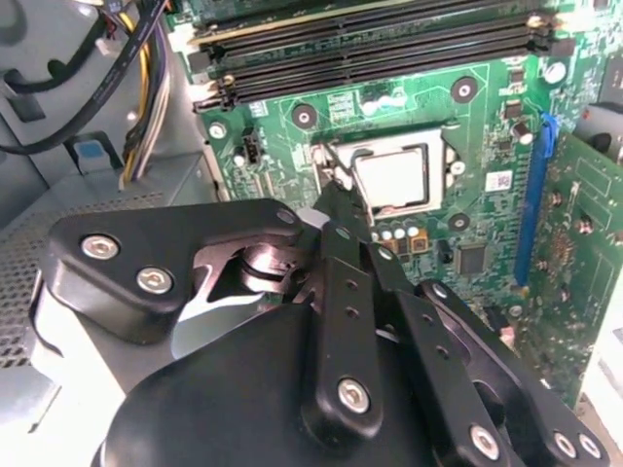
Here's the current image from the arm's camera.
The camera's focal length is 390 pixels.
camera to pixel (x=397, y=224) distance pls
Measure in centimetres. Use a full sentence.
The camera sees pixel (x=397, y=224) at a depth of 22.1 cm.
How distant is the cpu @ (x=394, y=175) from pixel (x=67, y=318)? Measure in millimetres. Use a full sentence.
The actual distance between pixel (x=67, y=318) and the cpu @ (x=394, y=175) is close to 163 mm.
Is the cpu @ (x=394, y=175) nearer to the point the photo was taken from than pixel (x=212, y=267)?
No
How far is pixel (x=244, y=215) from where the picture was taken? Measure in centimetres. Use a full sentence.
Pixel (x=244, y=215) appears at a camera distance of 10.6 cm.
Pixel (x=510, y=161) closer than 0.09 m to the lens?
No
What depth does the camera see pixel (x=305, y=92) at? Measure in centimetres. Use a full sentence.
Pixel (x=305, y=92) has a depth from the camera of 18.1 cm.
